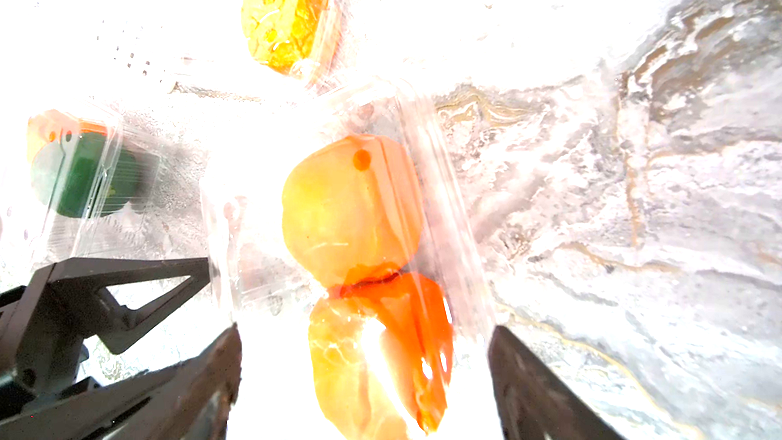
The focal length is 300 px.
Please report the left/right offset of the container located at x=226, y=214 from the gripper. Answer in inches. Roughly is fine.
4 in left, approximately.
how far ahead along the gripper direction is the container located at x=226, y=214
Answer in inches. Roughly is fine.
Close to 6 in.
